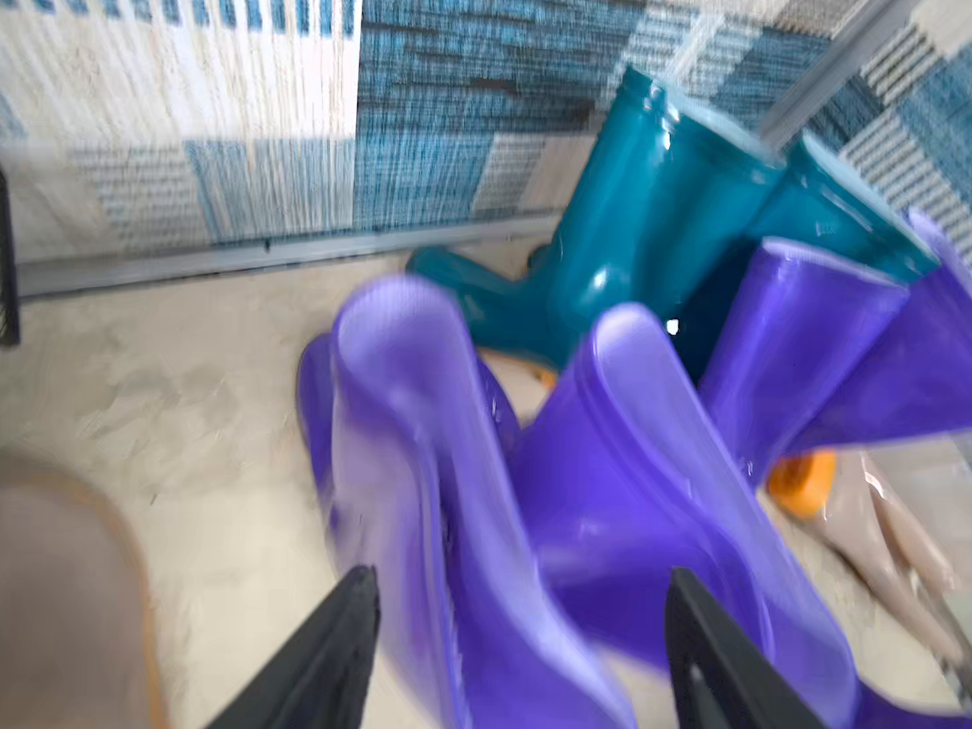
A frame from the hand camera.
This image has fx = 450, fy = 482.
First claim: the beige boot at (35,592) is not nearer the camera than the glossy purple boot at (432,477). Second claim: the glossy purple boot at (432,477) is not nearer the camera than the beige boot at (35,592). Which is mistaken, the first claim or the second claim?
The second claim
If the image is split into two equal columns numbered 0 and 1 from the left, which holds the beige boot at (35,592), column 0 or column 1?
Column 0
To slide the beige boot at (35,592) away from the glossy purple boot at (432,477), which way do I push it, right or left, from the camera's view?
Left
To make 'the beige boot at (35,592) is ___ the camera than the glossy purple boot at (432,477)' true, which would you put in the blank, farther from or closer to?
Farther from
